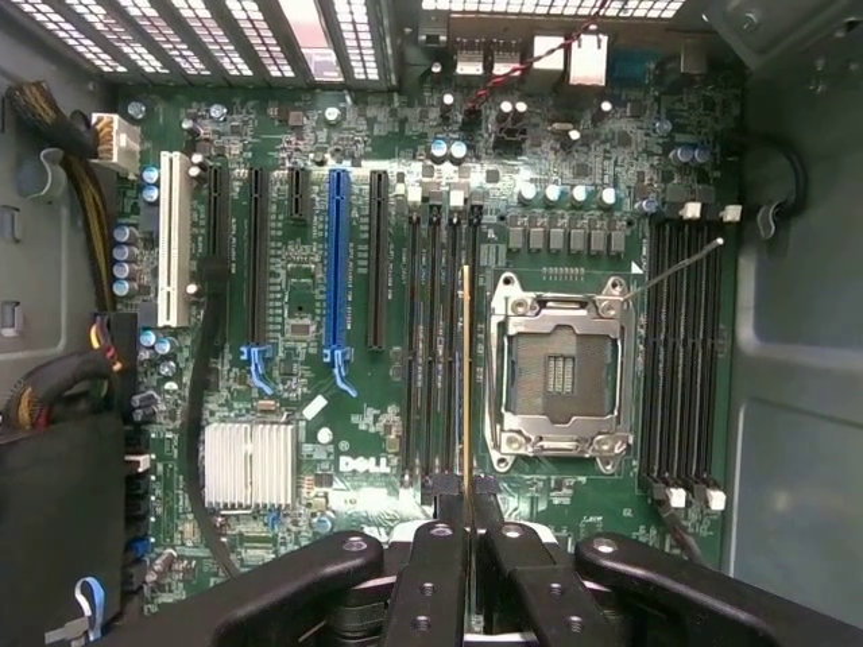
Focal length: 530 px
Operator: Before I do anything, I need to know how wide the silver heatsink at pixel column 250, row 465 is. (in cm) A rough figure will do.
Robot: Somewhere near 5cm.
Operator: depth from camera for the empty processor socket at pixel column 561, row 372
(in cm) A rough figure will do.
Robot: The depth is 27cm.
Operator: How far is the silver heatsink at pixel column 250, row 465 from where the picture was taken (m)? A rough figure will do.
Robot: The silver heatsink at pixel column 250, row 465 sits about 0.27m away.
